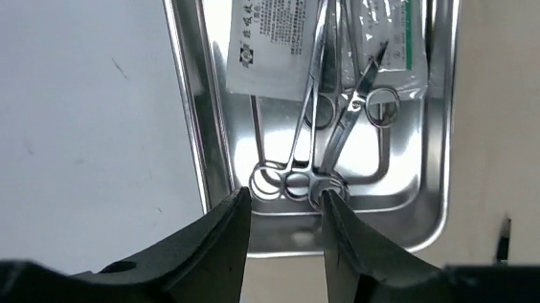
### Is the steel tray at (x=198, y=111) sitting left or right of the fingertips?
left

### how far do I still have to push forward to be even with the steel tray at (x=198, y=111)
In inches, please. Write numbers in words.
three inches

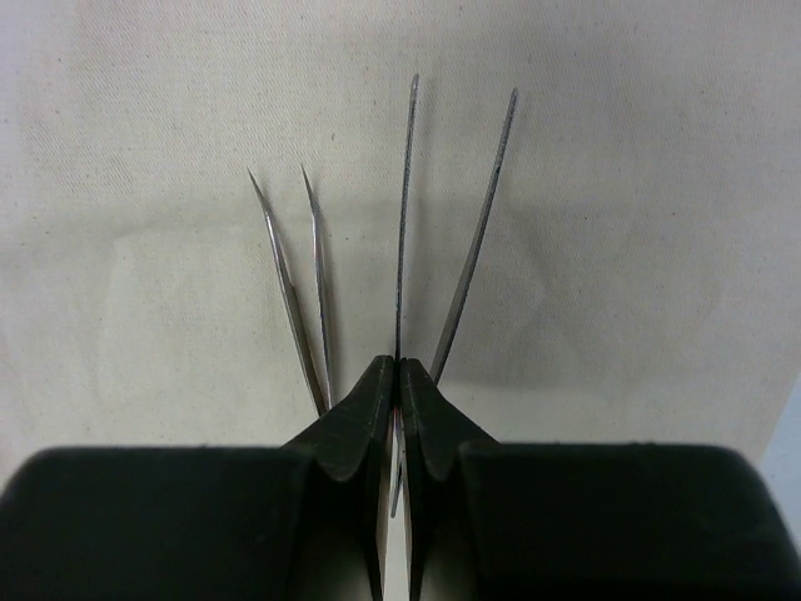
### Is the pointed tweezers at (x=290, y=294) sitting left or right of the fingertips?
left

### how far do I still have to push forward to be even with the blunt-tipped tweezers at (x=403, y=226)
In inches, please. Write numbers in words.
one inch

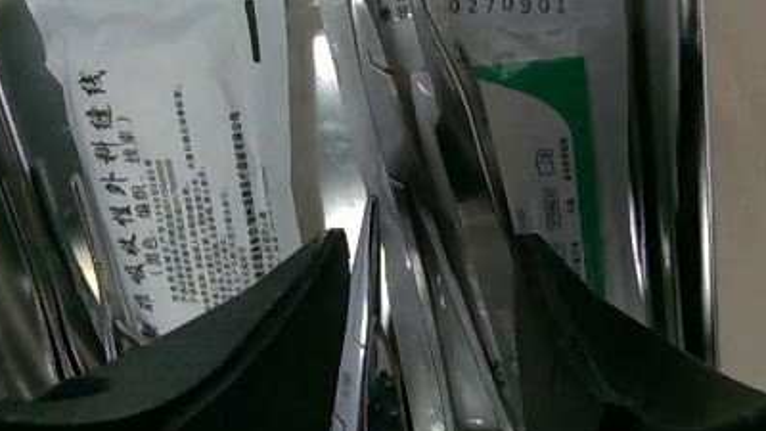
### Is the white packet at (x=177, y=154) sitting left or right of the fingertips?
left

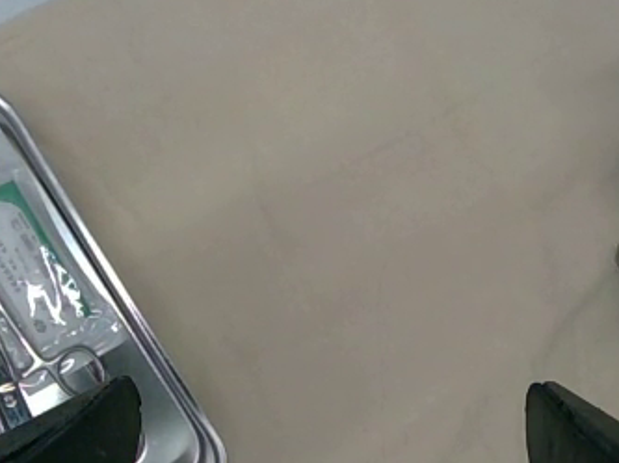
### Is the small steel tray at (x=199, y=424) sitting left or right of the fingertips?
left

